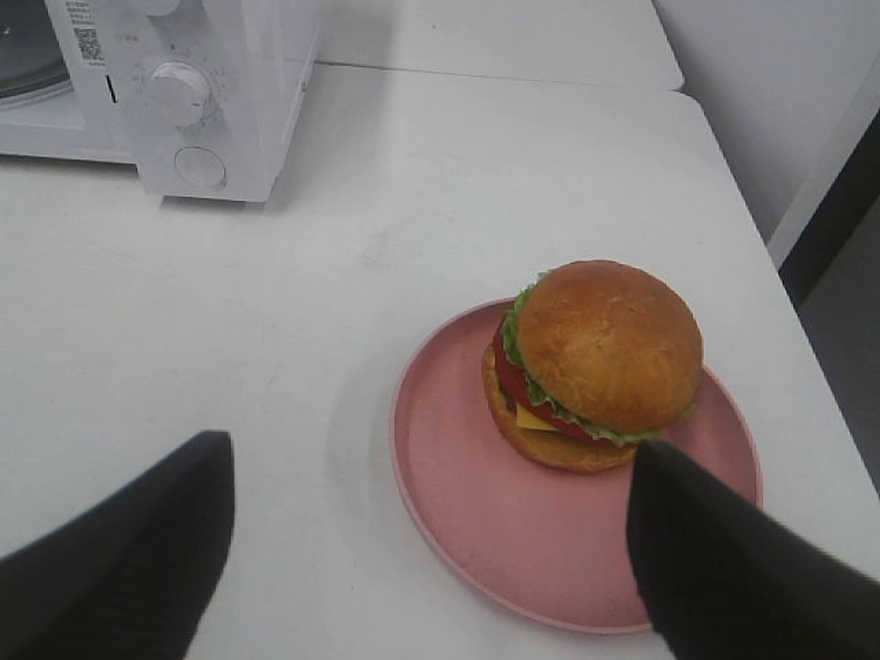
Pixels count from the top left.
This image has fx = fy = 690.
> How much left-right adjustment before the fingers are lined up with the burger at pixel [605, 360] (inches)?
3.2 right
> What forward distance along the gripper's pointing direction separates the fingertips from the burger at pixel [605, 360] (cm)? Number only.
19.2
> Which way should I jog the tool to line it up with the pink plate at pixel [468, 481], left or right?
right
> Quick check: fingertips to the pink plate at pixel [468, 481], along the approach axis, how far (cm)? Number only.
20.7
